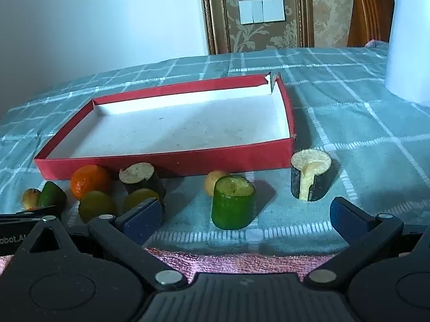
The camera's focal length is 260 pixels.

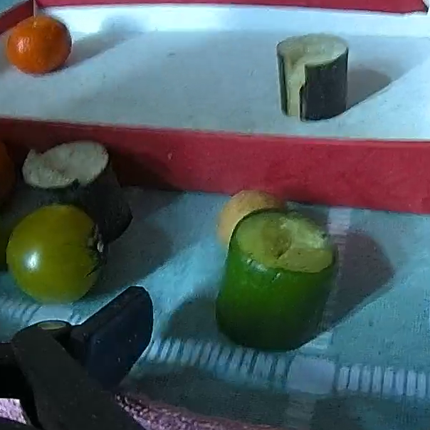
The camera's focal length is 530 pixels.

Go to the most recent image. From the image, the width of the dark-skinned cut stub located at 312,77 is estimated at 0.03 meters.
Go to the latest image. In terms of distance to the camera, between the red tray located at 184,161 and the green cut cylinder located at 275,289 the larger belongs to the red tray.
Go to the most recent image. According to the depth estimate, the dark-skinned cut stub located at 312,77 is 0.25 meters from the camera.
